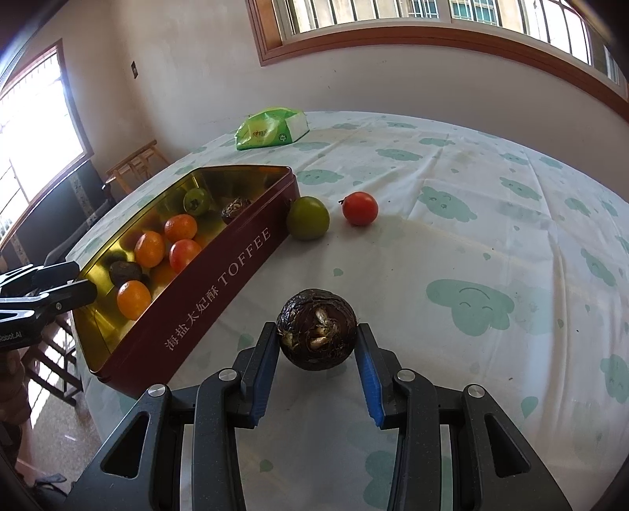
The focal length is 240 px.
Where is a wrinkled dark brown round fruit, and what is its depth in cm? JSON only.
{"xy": [317, 323], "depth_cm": 10.3}
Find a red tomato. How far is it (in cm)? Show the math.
Position in the image: (359, 204)
Edge pixels: (350, 194), (370, 223)
Size in pixels = √((370 − 350)² + (223 − 194)²) = 35 px
True size ≈ 3.1 cm
Distance = focal length × true size ÷ size in pixels = 240 × 3.1 ÷ 35 = 21.3 cm
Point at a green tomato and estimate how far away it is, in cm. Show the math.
Position in the image: (309, 217)
Edge pixels: (308, 196), (308, 239)
Size in pixels = 239 − 196 = 43 px
True size ≈ 3.6 cm
Distance = focal length × true size ÷ size in pixels = 240 × 3.6 ÷ 43 = 20.1 cm
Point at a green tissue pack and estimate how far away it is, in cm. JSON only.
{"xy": [278, 125], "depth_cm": 39.1}
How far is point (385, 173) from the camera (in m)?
0.275
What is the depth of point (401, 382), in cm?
7.3
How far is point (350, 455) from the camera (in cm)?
9.5
